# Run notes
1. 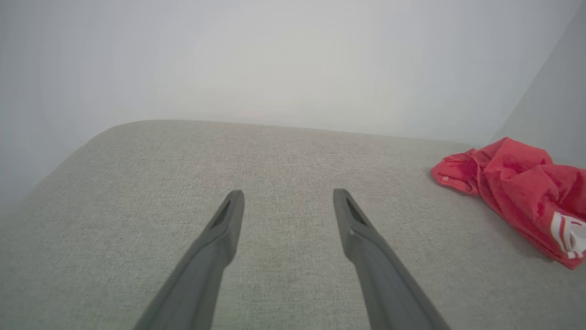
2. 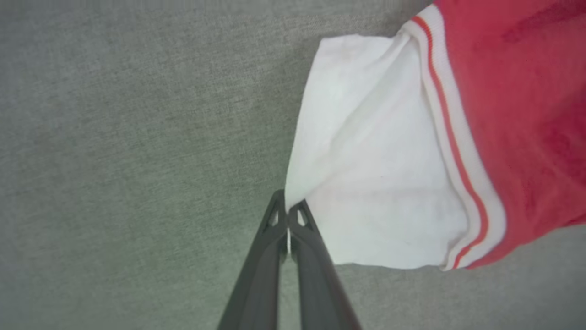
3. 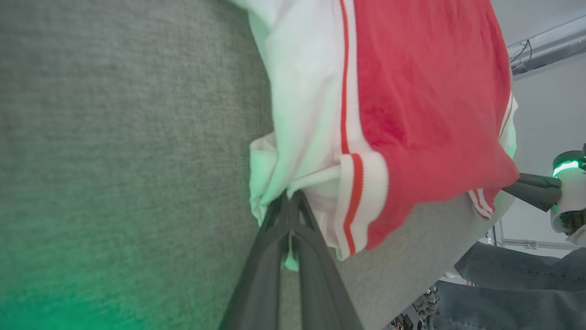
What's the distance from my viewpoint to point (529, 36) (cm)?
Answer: 102.4
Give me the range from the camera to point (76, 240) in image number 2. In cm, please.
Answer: 12.7
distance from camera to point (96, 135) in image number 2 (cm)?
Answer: 12.5
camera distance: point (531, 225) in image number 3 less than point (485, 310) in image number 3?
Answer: no
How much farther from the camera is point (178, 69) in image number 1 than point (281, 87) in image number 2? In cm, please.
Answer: 34.5
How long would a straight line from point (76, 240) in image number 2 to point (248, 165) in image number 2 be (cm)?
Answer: 11.1
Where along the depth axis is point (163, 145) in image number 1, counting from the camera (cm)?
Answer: 32.2
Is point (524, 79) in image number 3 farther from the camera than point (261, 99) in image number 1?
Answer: yes
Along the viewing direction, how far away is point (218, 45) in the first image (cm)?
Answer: 45.8
